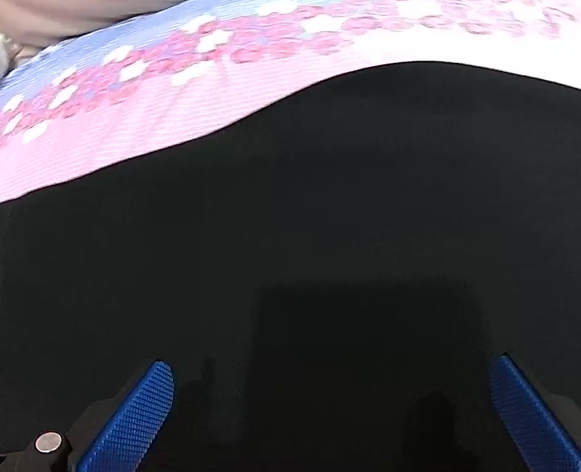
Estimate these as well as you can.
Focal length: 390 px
<question>Let me know the depth of the spot at (571, 267). Give it in cm. Tell me briefly.</question>
<answer>Looks like 12.8 centimetres.</answer>
<question>Camera distance of the spot at (334, 69) (cm)? Tell me briefly.</question>
<answer>The camera is 26.0 centimetres from the spot at (334, 69).</answer>
<question>camera to the spot at (311, 223) distance pls
Give it in cm. Tell me briefly.</question>
<answer>About 16.8 centimetres from the camera.</answer>
<question>nearer the camera? the spot at (255, 356) or the spot at (197, 7)
Tell me briefly.</question>
<answer>I'd say the spot at (255, 356).</answer>
<question>Please identify which of the spot at (138, 17) and the spot at (349, 234) is nearest the camera. Tell me briefly.</question>
<answer>The spot at (349, 234), I think.</answer>
